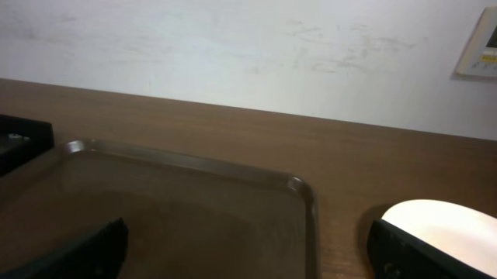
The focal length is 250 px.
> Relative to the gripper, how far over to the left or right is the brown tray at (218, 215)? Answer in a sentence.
In the left-right direction, the brown tray is displaced from the claw by 3.6 centimeters left.
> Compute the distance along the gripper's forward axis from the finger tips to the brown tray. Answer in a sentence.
Measured along the approach axis, the fingertips are short of the brown tray by 17.7 centimeters.
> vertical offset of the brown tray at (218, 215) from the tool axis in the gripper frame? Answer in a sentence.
For the arm to point straight at the brown tray at (218, 215), its up/down shift in the gripper frame is 15.0 centimeters down.
